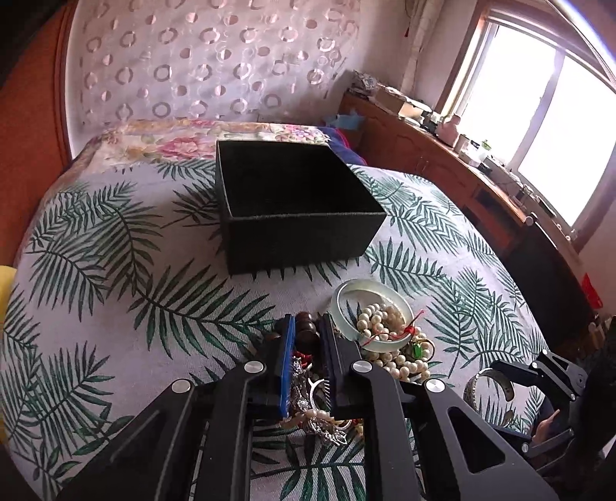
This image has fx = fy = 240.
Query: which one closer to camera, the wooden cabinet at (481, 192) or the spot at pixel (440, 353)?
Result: the spot at pixel (440, 353)
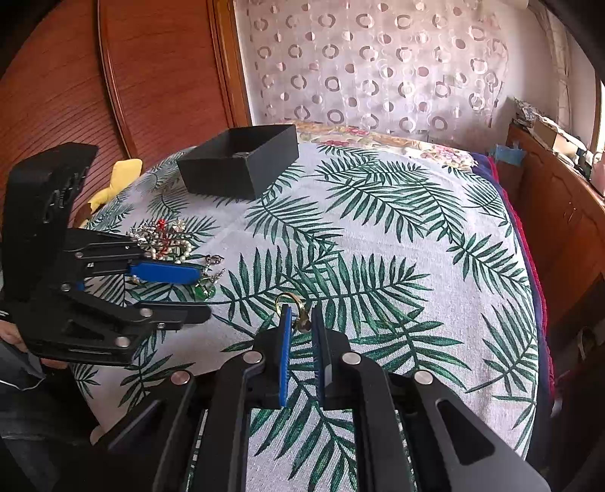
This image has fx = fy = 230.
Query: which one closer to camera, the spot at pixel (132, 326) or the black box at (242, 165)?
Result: the spot at pixel (132, 326)
